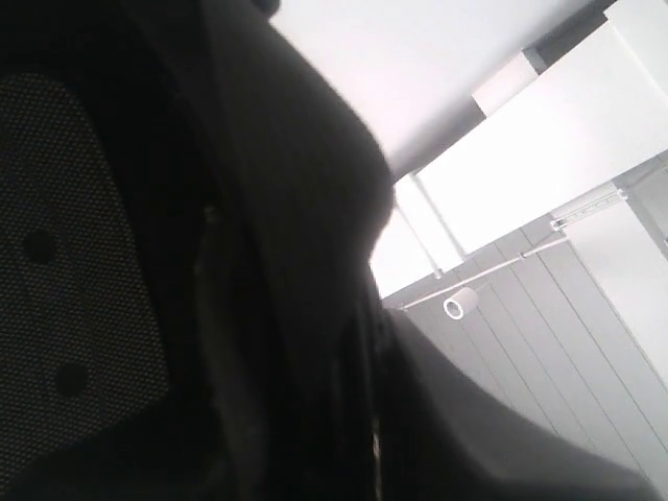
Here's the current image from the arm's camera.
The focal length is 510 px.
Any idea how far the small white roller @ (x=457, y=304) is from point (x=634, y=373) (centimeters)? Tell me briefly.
Around 127 centimetres, point to point.

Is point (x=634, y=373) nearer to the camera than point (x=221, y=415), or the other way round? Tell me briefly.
Should be point (x=221, y=415).

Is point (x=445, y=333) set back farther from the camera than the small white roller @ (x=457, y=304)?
yes

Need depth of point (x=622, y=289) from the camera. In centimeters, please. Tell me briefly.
Its depth is about 248 centimetres.

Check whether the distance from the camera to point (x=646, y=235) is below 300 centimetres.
yes

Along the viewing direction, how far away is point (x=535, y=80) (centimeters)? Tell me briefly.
Depth: 238 centimetres.

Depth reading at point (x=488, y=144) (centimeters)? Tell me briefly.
That's 266 centimetres.

